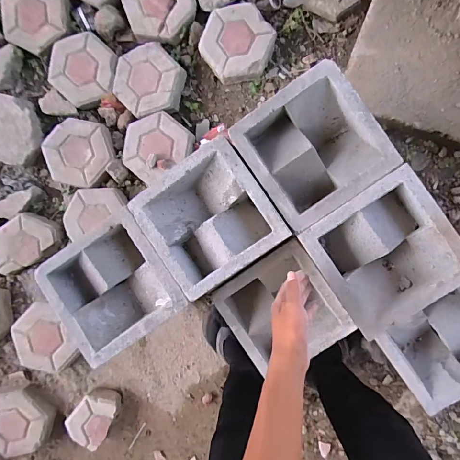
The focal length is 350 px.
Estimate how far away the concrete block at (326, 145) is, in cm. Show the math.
Edges: (260, 182), (367, 108)
Physical size ≈ 21.3 cm
Size in pixels = √((367 − 260)² + (182 − 108)²) = 130 px
Distance from the camera = focal length × physical size / size in pixels = 350 × 21.3 / 130 = 57.3 cm
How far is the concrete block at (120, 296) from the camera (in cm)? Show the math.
Edges: (74, 241), (139, 339)
Physical size ≈ 20.6 cm
Size in pixels = √((139 − 74)² + (339 − 241)²) = 118 px
Distance from the camera = focal length × physical size / size in pixels = 350 × 20.6 / 118 = 61.1 cm
